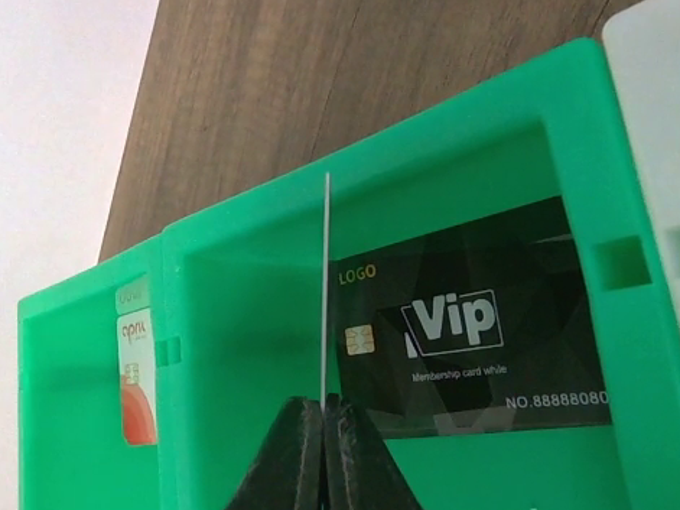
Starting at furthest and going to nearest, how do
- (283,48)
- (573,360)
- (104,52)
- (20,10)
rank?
1. (104,52)
2. (20,10)
3. (283,48)
4. (573,360)

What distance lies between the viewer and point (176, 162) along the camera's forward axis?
0.304 meters

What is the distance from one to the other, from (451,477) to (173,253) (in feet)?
0.359

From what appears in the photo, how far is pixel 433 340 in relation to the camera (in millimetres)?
161

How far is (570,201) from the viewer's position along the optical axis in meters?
0.085

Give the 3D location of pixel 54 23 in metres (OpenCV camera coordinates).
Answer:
(-0.157, -0.127, 0.295)

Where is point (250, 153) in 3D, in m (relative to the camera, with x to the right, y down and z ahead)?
(-0.042, -0.047, 0.260)

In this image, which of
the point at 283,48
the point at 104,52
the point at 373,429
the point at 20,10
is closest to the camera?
the point at 373,429

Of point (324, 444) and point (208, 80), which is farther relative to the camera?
point (208, 80)

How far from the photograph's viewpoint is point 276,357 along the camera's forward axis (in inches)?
6.62

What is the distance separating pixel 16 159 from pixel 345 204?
0.861 ft

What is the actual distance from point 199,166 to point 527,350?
0.655 ft

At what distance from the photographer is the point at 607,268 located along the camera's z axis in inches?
3.20

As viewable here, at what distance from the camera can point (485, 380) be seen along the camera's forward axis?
5.95 inches

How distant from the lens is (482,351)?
0.152 metres

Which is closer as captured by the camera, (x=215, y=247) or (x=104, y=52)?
(x=215, y=247)

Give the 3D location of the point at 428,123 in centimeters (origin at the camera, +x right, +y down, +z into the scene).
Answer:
(1.6, -2.4, 10.3)

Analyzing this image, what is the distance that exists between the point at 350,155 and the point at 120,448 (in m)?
0.195

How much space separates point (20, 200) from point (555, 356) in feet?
0.986

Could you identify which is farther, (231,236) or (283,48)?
(283,48)

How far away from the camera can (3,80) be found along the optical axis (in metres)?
0.287

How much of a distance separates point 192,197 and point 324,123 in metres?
0.096

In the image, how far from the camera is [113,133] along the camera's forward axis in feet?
1.116
